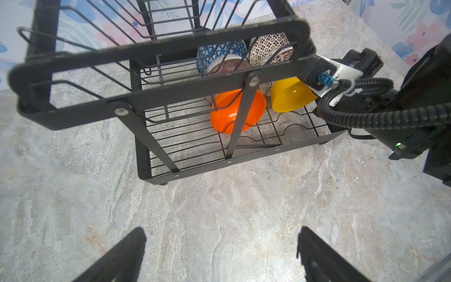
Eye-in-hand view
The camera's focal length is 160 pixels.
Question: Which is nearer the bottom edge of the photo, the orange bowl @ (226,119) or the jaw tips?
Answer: The jaw tips

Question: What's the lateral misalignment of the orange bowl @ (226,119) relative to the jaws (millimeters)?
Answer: Right by 13 millimeters

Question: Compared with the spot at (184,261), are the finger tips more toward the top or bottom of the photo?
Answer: Top

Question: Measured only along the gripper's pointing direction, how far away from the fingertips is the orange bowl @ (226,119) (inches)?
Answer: 10.1 inches

